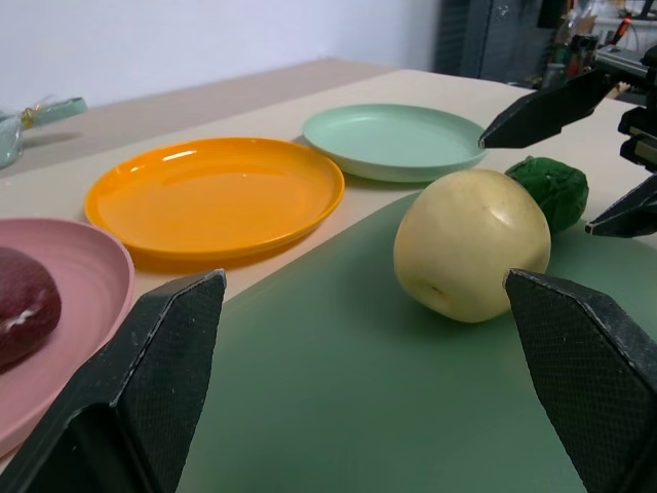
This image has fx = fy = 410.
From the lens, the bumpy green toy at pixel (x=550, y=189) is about 0.250m away.
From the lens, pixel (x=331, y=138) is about 0.436m away.
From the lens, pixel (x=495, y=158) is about 0.411m away.
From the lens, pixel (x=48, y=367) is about 0.180m away.
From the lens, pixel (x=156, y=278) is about 0.245m away.
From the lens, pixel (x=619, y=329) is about 0.066m away.
